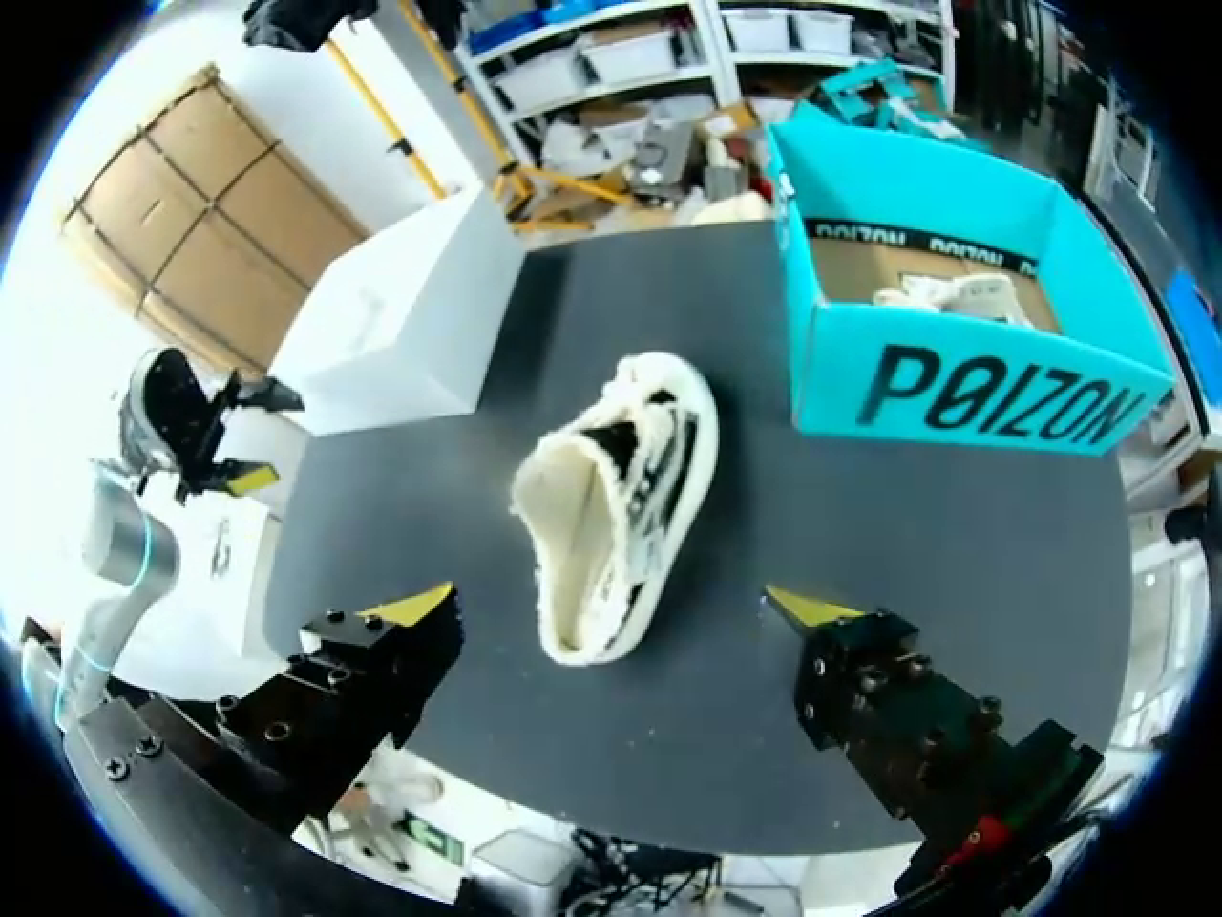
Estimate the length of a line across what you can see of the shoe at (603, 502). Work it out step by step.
Real size ≈ 13.5 cm
Edges: (520, 466), (684, 538)
Apparent size = √((684 − 520)² + (538 − 466)²) = 179 px
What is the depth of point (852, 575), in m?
0.261
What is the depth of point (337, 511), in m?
0.476
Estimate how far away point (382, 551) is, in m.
0.417
